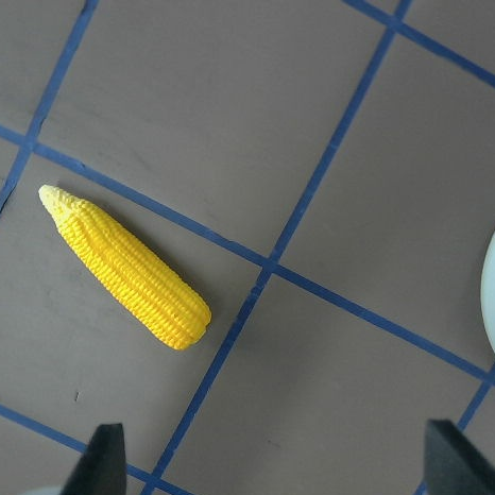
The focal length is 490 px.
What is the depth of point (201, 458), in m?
0.47
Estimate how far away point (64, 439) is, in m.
0.47
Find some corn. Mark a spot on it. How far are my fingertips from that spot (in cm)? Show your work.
Where the fingertips would meet: at (270, 433), depth ≈ 16.0 cm
Corn: at (148, 287), depth ≈ 40.4 cm
Forward = object depth − fingertip depth = 40.4 − 16.0 = 24.4 cm
Right of the fingertips ≈ -8.2 cm
Down from the fingertips ≈ -3.1 cm
Straight-line distance = √(forward² + right² + down²) = √(24.4² + (-8.2)² + (-3.1)²) = 25.9 cm
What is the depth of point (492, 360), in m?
0.47
